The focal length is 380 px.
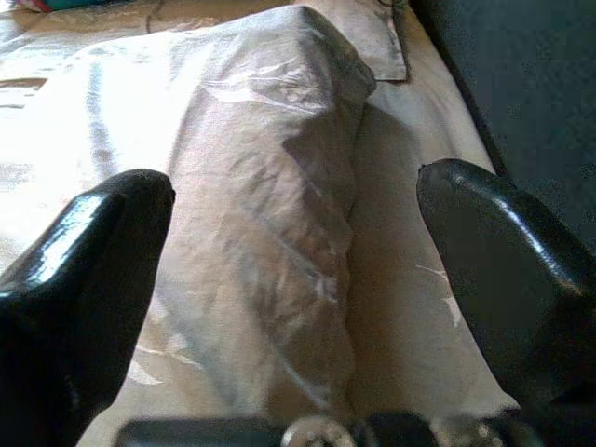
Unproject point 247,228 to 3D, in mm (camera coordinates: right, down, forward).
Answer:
(-30, 5, 226)

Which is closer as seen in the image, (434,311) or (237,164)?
(237,164)

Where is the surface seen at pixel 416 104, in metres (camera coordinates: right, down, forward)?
(0.165, -0.158, 0.508)

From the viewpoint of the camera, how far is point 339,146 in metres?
0.347

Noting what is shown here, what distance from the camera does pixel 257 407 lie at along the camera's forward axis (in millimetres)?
166

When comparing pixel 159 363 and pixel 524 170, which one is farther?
pixel 524 170

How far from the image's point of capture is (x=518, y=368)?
0.067 metres

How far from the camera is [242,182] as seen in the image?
0.827 ft

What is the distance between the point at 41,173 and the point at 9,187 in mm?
25

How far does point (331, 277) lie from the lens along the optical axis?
239 mm

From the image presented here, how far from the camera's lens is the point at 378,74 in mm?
535

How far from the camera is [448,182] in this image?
0.083 m

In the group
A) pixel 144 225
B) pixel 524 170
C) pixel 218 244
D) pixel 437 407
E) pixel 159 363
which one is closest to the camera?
pixel 144 225

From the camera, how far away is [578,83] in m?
0.271

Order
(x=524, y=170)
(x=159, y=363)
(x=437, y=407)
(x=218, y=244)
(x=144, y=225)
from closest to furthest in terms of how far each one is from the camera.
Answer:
(x=144, y=225) < (x=159, y=363) < (x=218, y=244) < (x=437, y=407) < (x=524, y=170)

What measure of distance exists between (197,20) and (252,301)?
0.712 meters

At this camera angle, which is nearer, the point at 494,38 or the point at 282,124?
the point at 282,124

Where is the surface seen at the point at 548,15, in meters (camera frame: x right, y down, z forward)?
(0.207, -0.168, 0.303)

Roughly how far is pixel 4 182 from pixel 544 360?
1.220 ft

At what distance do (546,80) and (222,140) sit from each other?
0.274 metres

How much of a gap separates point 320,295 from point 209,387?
0.271 ft

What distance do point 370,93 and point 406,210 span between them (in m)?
0.183

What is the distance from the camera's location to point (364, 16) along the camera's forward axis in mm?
594
